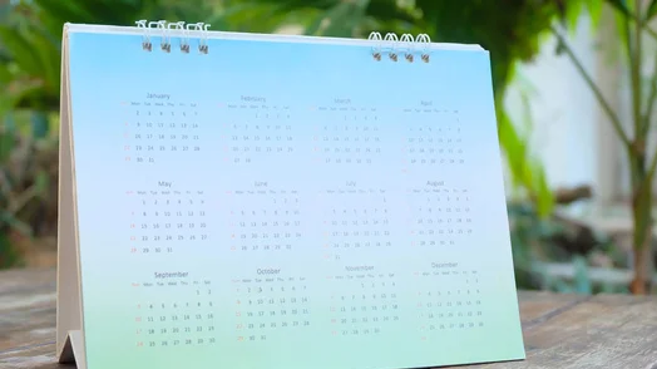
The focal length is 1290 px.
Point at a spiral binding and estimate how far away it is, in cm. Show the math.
Pixel: (172, 33)
Edges: (142, 32), (206, 38)
Size in the image = sqrt((206 - 142)^2 + (38 - 32)^2) = 64 px
Actual size: about 2.7 cm
Distance = focal length * actual size / size in the image = 1290 * 2.7 / 64 = 54.4 cm
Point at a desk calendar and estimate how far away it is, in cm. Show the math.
Pixel: (276, 206)
Edges: (62, 195), (505, 217)
Size in the image = sqrt((505 - 62)^2 + (217 - 195)^2) = 444 px
Actual size: about 19.1 cm
Distance = focal length * actual size / size in the image = 1290 * 19.1 / 444 = 55.5 cm
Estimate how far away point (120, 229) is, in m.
0.530
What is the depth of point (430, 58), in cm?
59.8
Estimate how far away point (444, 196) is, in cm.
58.5
